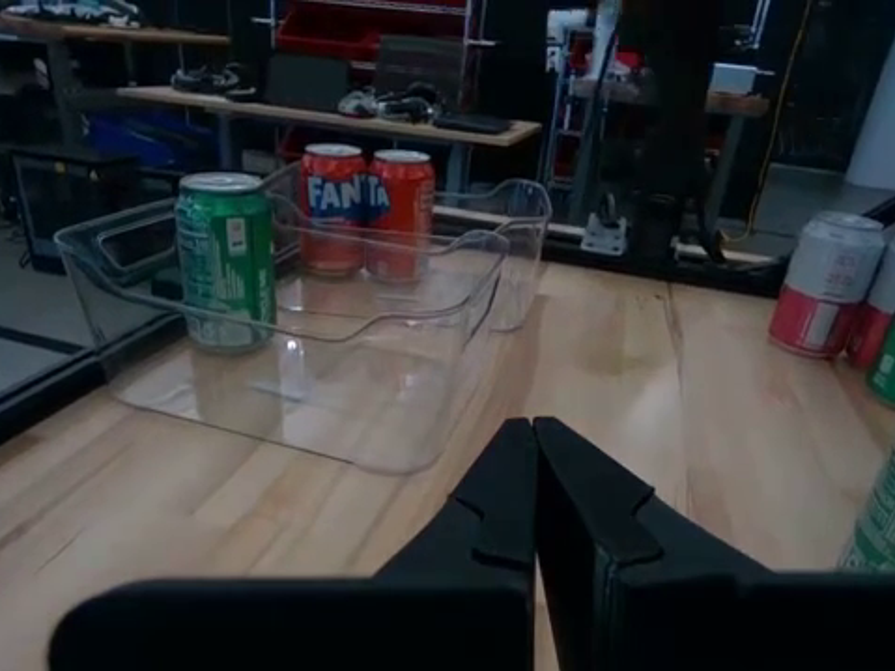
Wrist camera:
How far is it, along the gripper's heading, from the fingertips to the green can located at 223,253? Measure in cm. 31.4 centimeters.
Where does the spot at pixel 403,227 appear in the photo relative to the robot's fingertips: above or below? Above.
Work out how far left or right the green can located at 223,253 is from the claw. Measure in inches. Left: 7.1 inches.
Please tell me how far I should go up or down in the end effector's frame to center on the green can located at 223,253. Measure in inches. Down: 1.1 inches.
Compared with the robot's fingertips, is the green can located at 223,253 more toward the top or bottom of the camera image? Top.
